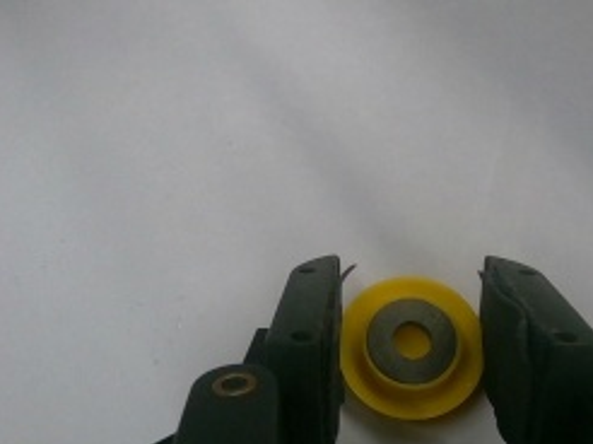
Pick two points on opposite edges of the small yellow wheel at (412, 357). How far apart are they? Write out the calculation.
True span ≈ 2.6 cm
Edge pixels: (412, 276), (412, 421)
Span in pixels = 421 − 276 = 145 px
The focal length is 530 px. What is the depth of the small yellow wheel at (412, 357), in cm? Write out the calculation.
Distance = focal length × true span / span in pixels = 530 × 2.6 / 145 = 9.5 cm
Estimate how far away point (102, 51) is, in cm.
15.2
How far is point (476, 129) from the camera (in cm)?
14.0
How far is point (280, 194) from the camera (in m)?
0.130
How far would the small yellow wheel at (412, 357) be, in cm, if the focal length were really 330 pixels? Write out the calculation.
Distance = focal length × true span / span in pixels = 330 × 2.6 / 145 = 5.9 cm
